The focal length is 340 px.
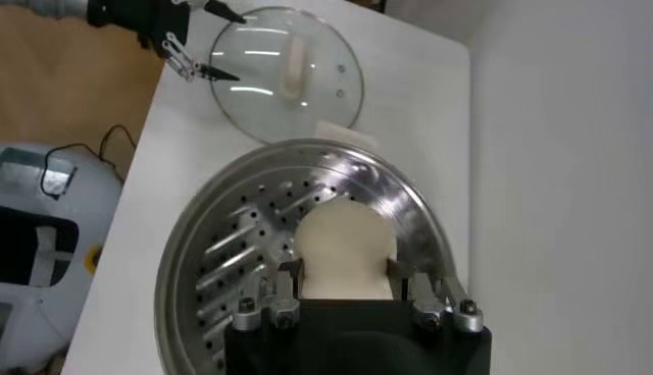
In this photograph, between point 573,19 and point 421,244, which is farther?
point 573,19

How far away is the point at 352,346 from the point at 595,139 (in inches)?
19.33

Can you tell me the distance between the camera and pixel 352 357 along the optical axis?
0.409 feet

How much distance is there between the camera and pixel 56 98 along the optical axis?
115.0 centimetres

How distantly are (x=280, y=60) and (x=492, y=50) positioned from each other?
449 mm

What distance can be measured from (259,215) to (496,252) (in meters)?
0.422

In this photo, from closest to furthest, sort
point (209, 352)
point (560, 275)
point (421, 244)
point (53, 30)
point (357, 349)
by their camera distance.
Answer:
point (357, 349) → point (209, 352) → point (421, 244) → point (560, 275) → point (53, 30)

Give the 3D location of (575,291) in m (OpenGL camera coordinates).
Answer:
(0.318, -0.133, -0.428)

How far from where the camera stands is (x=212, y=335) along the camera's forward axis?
339 millimetres

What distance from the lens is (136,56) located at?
1269 millimetres

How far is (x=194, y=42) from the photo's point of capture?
0.572 meters

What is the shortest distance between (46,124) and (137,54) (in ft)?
1.317

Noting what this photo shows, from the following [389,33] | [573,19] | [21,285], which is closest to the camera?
[573,19]

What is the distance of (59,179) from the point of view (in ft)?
2.973

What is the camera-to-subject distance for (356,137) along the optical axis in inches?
15.46

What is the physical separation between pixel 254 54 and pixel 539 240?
1.840ft

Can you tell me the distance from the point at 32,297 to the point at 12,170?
35.9 centimetres

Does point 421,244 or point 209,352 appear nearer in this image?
point 209,352

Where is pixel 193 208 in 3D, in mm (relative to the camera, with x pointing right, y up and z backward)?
(-124, -18, -303)

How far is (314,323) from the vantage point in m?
0.148

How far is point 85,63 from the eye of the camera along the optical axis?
1210 mm

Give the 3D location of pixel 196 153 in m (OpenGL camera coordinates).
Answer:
(-0.213, 0.057, -0.530)

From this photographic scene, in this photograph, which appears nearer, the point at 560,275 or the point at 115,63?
the point at 560,275
